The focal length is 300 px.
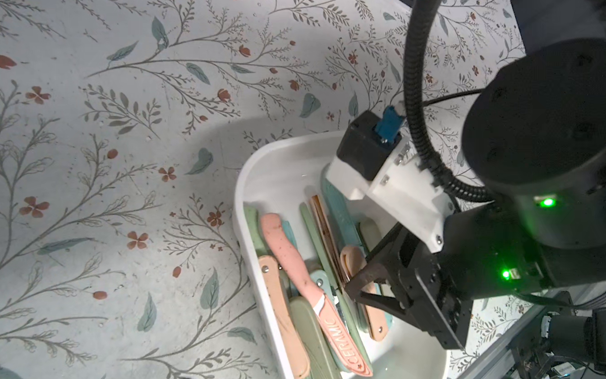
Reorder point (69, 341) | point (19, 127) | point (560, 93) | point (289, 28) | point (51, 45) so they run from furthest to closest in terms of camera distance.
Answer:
1. point (289, 28)
2. point (51, 45)
3. point (19, 127)
4. point (69, 341)
5. point (560, 93)

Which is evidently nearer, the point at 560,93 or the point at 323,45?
the point at 560,93

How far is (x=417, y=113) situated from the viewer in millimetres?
156

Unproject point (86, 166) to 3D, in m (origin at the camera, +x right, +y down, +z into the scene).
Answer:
(-0.157, -0.014, 0.250)

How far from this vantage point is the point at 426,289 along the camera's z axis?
0.18 metres

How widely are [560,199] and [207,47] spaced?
1.010ft

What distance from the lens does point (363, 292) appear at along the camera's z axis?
0.26 m

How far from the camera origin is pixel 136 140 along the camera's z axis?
26.8 centimetres

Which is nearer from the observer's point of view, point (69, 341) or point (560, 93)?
point (560, 93)

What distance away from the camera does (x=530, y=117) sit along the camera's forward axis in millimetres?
107

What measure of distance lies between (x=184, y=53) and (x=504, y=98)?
10.77 inches

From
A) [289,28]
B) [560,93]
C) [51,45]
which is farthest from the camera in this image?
[289,28]

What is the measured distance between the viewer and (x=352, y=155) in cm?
19.8

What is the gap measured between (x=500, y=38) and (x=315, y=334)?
0.63m

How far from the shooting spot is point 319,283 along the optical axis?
27.7cm

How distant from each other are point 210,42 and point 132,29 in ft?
0.20

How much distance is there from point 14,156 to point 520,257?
32.9 cm

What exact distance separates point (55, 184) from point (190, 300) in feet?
0.39

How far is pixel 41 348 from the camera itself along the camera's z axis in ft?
0.70

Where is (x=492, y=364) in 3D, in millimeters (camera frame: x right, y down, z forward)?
(264, 228, 370)

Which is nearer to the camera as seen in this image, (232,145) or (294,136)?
(232,145)

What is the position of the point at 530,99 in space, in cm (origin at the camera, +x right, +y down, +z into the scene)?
(8.8, -3.3, 11.0)

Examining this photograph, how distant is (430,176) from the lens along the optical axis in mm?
190
